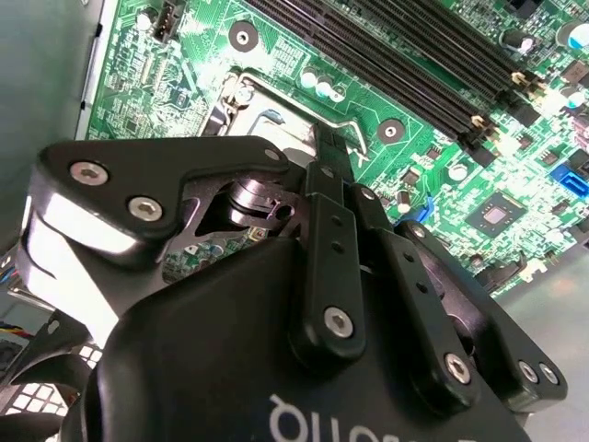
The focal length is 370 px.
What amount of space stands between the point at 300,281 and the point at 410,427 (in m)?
0.04

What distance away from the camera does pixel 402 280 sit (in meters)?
0.09

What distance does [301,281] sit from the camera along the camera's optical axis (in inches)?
3.16

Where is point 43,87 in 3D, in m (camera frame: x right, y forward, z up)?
(-0.102, 0.147, 0.054)

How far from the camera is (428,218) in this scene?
19.1cm

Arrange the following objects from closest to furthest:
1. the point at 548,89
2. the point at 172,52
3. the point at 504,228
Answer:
the point at 548,89 → the point at 172,52 → the point at 504,228

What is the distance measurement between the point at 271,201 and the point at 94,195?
0.06 meters

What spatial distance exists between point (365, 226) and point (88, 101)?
0.497 ft

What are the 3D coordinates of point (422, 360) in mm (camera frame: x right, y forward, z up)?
(27, 75, -29)

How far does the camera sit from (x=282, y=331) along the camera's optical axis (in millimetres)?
72

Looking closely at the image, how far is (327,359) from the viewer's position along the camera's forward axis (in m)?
0.07

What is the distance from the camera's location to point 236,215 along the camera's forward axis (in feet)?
0.41

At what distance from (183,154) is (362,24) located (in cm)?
9.3

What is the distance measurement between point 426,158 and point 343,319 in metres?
0.12

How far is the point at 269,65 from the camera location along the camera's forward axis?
15.4 centimetres

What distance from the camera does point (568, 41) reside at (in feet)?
0.44

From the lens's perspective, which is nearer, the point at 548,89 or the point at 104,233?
the point at 104,233

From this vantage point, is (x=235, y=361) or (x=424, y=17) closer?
(x=235, y=361)

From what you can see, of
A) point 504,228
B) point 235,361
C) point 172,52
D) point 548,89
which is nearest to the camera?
point 235,361

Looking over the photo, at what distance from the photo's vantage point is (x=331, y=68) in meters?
0.15

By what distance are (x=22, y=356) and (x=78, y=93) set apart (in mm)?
121

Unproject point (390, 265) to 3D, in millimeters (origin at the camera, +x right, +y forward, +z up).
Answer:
(26, 98, -12)

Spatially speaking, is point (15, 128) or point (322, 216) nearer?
point (322, 216)
